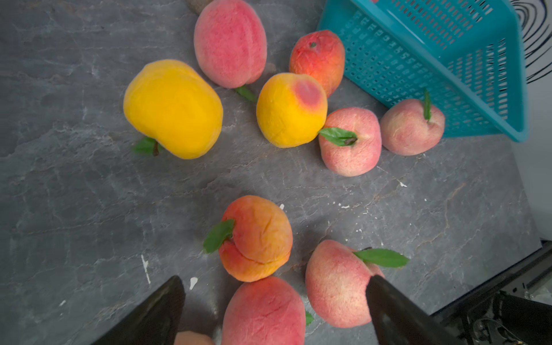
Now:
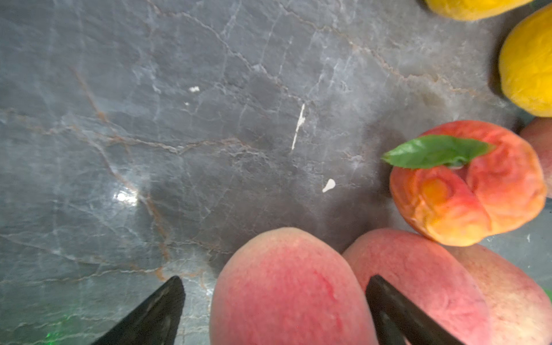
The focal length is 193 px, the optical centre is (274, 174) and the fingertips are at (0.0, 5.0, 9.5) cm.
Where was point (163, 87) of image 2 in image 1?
[41, 317]
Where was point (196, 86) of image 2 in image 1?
[63, 301]
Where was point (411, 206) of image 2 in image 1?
[230, 271]
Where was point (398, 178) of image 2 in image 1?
[220, 255]
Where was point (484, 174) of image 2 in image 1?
[237, 238]
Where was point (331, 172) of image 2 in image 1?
[189, 274]
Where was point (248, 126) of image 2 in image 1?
[109, 294]
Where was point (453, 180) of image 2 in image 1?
[229, 248]
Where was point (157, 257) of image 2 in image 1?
out of view
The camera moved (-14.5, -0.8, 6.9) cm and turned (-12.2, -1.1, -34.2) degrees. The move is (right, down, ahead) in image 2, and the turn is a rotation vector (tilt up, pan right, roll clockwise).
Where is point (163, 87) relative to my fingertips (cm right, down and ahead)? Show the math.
In image 1: (41, 317)
Lens distortion: small
Without the rotation = (41, 317) rotated by (12.2, 1.1, 34.2) degrees = (35, 125)
Parallax in x = 35 - 163 = -128 px
Pixels from centre = 35 - 274 = -239 px
Depth = (focal length · move right - pixels from centre · move ahead) / parallax = (193 · (-14.5) - (-239) · 6.9) / (-128) = (-2798.5 - (-1649.1)) / (-128) = -1149.4 / (-128) = 9.0 cm
Right of the camera ≈ -5.1 cm
Down from the camera ≈ -3.8 cm
From the fingertips = (right, down, depth) - fingertips = (-5.1, -3.8, 9.0) - (0.0, 5.0, 9.5) = (-5.1, -8.8, -0.5) cm
Would the fingertips close on that exact spot? no
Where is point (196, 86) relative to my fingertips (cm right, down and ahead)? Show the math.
In image 1: (63, 301)
Lens distortion: small
Without the rotation = (63, 301) rotated by (12.2, 1.1, 34.2) degrees = (58, 124)
Parallax in x = 58 - 196 = -138 px
Pixels from centre = 58 - 274 = -216 px
Depth = (focal length · move right - pixels from centre · move ahead) / parallax = (193 · (-14.5) - (-216) · 6.9) / (-138) = (-2798.5 - (-1490.4)) / (-138) = -1308.1 / (-138) = 9.5 cm
Right of the camera ≈ -3.8 cm
Down from the camera ≈ -4.0 cm
From the fingertips = (right, down, depth) - fingertips = (-3.8, -4.0, 9.5) - (0.0, 5.0, 9.5) = (-3.8, -9.0, 0.0) cm
Would the fingertips close on that exact spot? no
